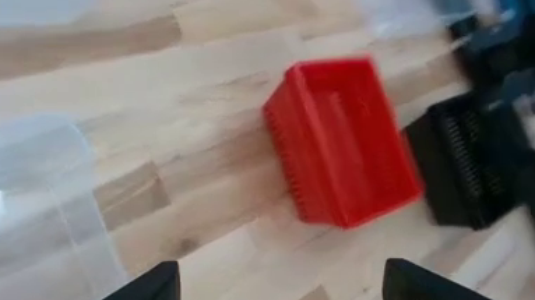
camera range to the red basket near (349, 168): 19.5 in.
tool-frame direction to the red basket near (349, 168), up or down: Down.
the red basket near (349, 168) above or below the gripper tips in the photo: Above.
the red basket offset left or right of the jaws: 4.2 in right.
